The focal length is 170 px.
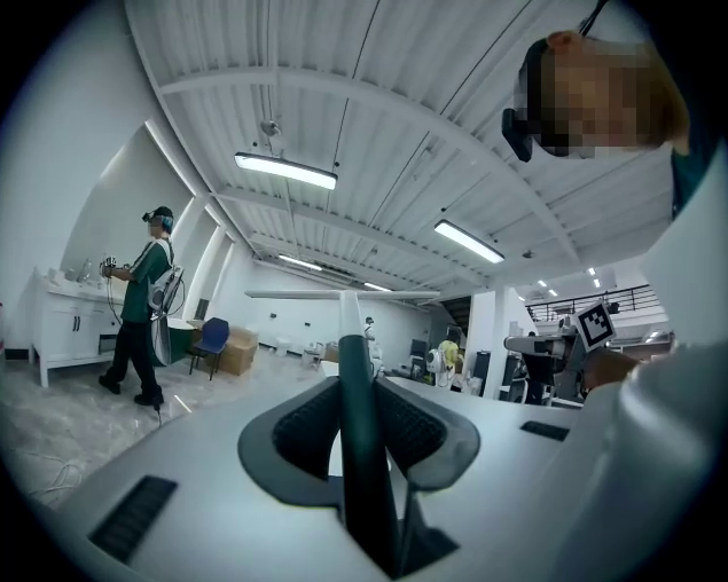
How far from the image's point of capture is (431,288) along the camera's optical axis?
499.9cm

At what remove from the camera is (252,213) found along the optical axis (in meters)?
3.052

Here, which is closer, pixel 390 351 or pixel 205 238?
pixel 205 238

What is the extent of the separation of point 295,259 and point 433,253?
3425 mm

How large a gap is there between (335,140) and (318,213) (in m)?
1.324

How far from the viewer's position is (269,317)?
485.3 centimetres

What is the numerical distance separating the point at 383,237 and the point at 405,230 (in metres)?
0.389

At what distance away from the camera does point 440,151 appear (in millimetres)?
1308

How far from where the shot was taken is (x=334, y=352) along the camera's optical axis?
15.928 feet

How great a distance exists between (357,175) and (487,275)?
344.3 centimetres

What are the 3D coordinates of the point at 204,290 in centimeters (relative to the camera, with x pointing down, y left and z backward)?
(-2.0, 359.9, -308.3)

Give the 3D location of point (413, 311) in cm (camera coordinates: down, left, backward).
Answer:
(63.0, -154.7, -529.0)

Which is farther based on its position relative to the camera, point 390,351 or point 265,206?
point 390,351

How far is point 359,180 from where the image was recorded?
1919 mm

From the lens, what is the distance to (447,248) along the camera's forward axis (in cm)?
289.2

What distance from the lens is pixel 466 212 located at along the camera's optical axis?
1.972 m

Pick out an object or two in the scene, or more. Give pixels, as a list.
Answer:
- white blade (343, 296)
- dark handle (361, 424)

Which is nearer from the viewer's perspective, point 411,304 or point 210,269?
point 210,269
